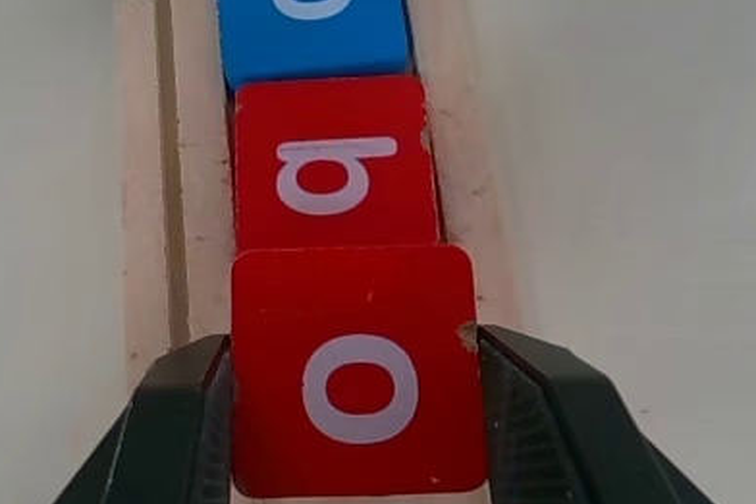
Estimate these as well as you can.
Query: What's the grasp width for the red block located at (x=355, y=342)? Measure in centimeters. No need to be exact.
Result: I'd say 3cm.
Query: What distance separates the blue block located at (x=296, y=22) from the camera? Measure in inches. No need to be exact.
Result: Close to 5in.
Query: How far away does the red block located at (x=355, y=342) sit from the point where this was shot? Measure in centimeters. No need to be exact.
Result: I'd say 9cm.
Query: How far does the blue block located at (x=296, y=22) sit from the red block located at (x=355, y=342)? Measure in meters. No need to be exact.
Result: Looks like 0.05m.
